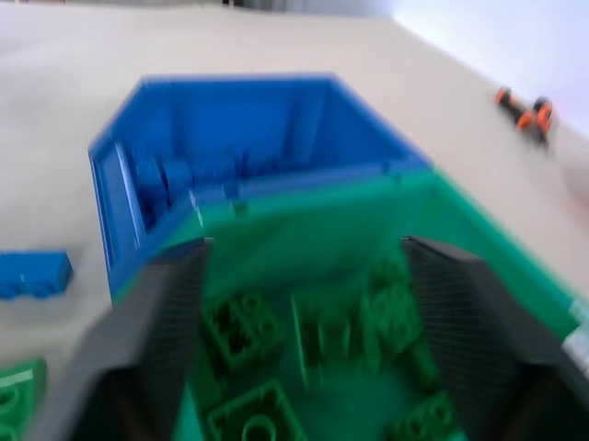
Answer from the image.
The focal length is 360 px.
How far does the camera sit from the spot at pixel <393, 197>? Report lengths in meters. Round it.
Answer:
Around 0.19 m.
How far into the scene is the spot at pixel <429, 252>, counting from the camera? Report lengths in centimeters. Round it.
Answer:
Approximately 9 cm.
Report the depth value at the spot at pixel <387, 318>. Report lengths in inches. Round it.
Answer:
The depth is 8 in.
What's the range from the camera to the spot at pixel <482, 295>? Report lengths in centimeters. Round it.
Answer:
Its depth is about 7 cm.
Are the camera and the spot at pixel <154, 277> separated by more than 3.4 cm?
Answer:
Yes
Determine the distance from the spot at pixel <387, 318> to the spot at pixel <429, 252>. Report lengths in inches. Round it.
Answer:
It's about 5 in.
